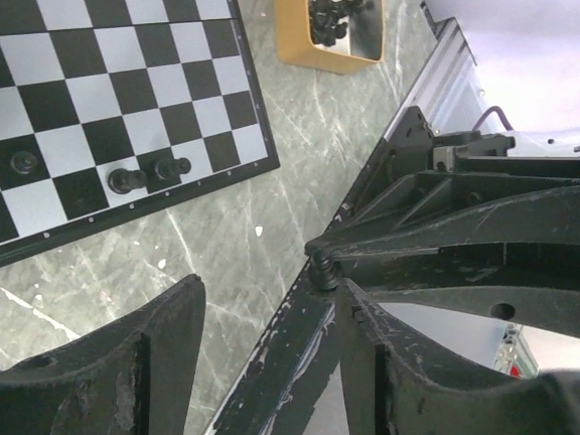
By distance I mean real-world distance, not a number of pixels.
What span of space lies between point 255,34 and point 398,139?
245mm

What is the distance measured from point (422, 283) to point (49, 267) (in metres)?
0.27

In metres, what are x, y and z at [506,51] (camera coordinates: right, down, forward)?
(0.339, -0.258, 0.684)

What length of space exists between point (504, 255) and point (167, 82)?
11.21 inches

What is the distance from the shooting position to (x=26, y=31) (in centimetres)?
28.9

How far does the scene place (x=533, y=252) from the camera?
184 millimetres

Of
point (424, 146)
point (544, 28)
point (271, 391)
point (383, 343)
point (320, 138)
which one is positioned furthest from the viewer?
point (544, 28)

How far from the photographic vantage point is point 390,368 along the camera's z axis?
0.07m

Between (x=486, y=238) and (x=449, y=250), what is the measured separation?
0.089ft

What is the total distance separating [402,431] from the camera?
0.202 ft

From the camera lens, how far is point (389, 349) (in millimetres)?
82

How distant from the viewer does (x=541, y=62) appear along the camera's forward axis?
0.67 m

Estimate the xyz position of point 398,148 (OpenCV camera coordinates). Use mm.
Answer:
(143, -91, 579)

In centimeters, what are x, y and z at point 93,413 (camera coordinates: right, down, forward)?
(-2.8, 2.8, 6.1)

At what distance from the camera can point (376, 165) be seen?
1.831 feet

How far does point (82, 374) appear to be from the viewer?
63mm

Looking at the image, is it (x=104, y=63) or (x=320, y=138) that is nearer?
(x=104, y=63)

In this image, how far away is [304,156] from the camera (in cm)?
48.0

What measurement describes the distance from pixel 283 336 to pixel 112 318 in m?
0.18

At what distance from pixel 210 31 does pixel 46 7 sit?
131 mm

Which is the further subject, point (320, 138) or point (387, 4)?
point (387, 4)

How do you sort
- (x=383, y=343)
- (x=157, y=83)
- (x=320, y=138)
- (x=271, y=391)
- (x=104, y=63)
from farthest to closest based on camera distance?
(x=320, y=138) → (x=271, y=391) → (x=157, y=83) → (x=104, y=63) → (x=383, y=343)

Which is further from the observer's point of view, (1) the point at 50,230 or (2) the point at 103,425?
(1) the point at 50,230
